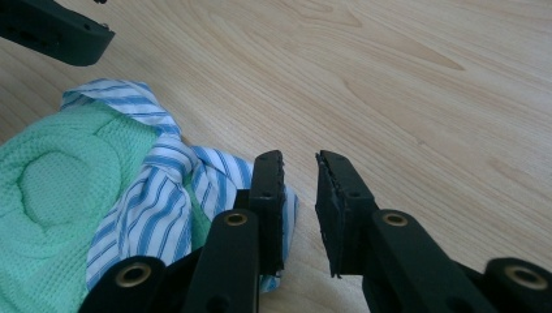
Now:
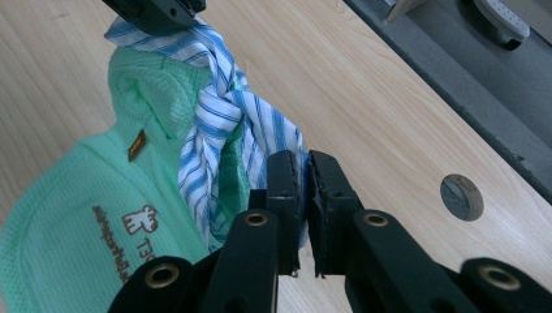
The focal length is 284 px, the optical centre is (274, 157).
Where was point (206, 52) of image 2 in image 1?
moved
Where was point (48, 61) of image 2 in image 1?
hidden
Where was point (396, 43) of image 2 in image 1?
out of view
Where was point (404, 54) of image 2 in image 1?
out of view
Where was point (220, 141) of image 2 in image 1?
moved
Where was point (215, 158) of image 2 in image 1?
moved
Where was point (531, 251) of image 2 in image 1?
out of view
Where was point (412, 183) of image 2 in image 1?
[527, 16]
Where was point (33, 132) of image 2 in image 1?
[27, 107]
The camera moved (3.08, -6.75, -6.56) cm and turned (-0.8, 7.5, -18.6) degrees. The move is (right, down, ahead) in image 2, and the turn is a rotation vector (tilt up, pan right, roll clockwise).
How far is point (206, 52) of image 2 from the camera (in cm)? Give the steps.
Same point in image 1: it moved, so can't triangulate
Estimated depth ≈ 10.6 cm
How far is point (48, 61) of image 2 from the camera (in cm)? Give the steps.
Same point in image 1: hidden, so can't triangulate
Estimated depth ≈ 25.1 cm
